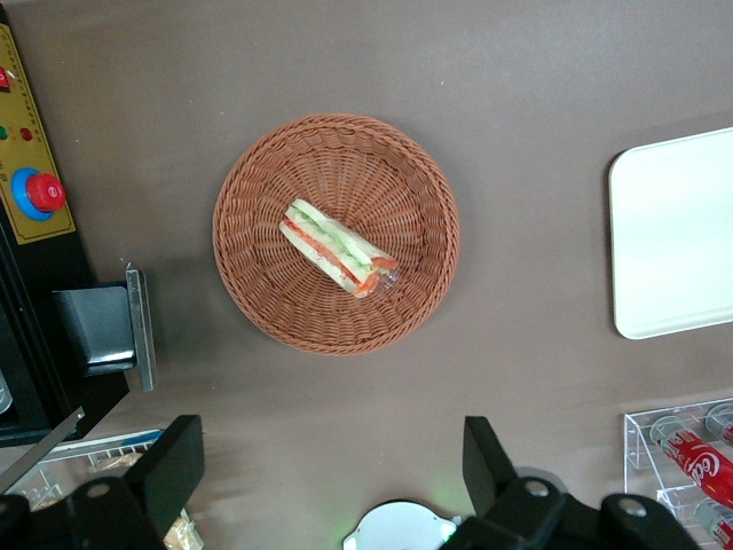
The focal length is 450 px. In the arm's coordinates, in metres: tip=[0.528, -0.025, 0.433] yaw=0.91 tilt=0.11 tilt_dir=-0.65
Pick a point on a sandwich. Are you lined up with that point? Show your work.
Sandwich: pixel (340, 248)
Where the gripper would land: (356, 245)
Offset right in the image ≈ -0.017 m
Offset up in the image ≈ -0.003 m
Image right, in the arm's axes = (cos(yaw), sin(yaw)) = (cos(0.91), sin(0.91)) = (0.614, 0.790)
Image up, in the arm's axes = (-sin(yaw), cos(yaw)) = (-0.790, 0.614)
Move = offset right × image right + offset up × image up = -0.017 × (0.614, 0.790) + (-0.003) × (-0.790, 0.614) = (-0.008, -0.015) m
Target = tip + move = (0.528, -0.025) + (-0.008, -0.015) = (0.520, -0.040) m
Length of the move = √((-0.008)² + (-0.015)²) = 0.017 m
Lined up (within 0.02 m)? 0.017 < 0.02, so yes
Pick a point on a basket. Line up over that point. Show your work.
Basket: pixel (412, 172)
Where the gripper would land: (356, 245)
Offset right in the image ≈ 0.068 m
Offset up in the image ≈ 0.074 m
Image right, in the arm's axes = (cos(yaw), sin(yaw)) = (cos(0.91), sin(0.91)) = (0.614, 0.790)
Image up, in the arm's axes = (-sin(yaw), cos(yaw)) = (-0.790, 0.614)
Move = offset right × image right + offset up × image up = 0.068 × (0.614, 0.790) + 0.074 × (-0.790, 0.614) = (-0.017, 0.099) m
Target = tip + move = (0.528, -0.025) + (-0.017, 0.099) = (0.511, 0.074) m
Length of the move = √((-0.017)² + 0.099²) = 0.100 m
Lined up to begin with (within 0.02 m)? 0.100 ≥ 0.02, so no
